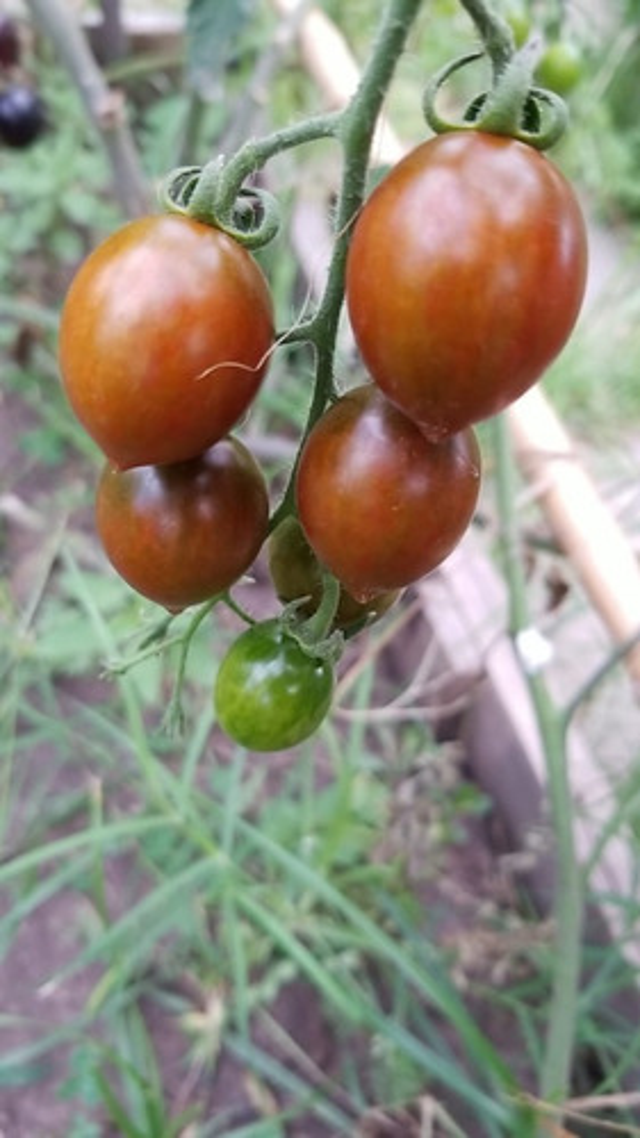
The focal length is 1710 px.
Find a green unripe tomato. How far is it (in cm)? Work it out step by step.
Pixel: (272, 690)
Endpoints: (272, 620), (272, 749)
Size in the image = 749 - 620 = 129 px
Actual size ≈ 2.4 cm
Distance = focal length * actual size / size in the image = 1710 * 2.4 / 129 = 31.8 cm
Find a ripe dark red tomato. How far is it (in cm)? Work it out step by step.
Pixel: (465, 276)
Endpoints: (429, 433), (499, 137)
Size in the image = sqrt((499 - 429)^2 + (433 - 137)^2) = 304 px
Actual size ≈ 4.2 cm
Distance = focal length * actual size / size in the image = 1710 * 4.2 / 304 = 23.6 cm
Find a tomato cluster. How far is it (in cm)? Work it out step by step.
Pixel: (365, 456)
Endpoints: (151, 597), (538, 155)
Size in the image = sqrt((538 - 151)^2 + (597 - 155)^2) = 587 px
Actual size ≈ 8.7 cm
Distance = focal length * actual size / size in the image = 1710 * 8.7 / 587 = 25.3 cm
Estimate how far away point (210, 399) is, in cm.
25.7
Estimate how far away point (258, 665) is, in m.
0.31
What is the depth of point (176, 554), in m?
0.28
